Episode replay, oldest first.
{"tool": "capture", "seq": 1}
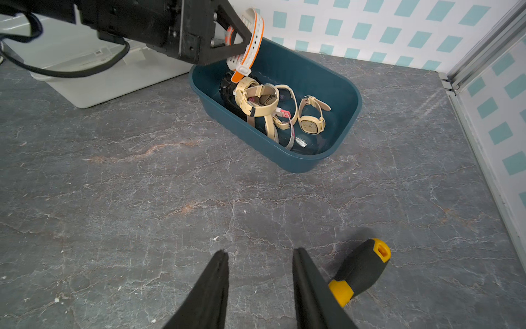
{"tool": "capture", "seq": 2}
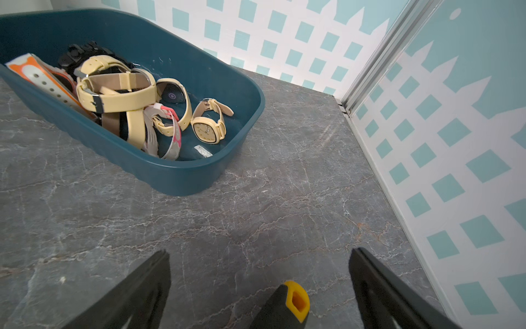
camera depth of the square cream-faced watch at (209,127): 21.4 cm
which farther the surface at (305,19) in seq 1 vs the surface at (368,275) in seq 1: the surface at (305,19) in seq 1
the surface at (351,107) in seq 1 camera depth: 27.7 cm
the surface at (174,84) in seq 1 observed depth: 36.1 cm
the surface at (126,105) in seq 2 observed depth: 16.6 cm
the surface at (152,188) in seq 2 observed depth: 18.2 cm
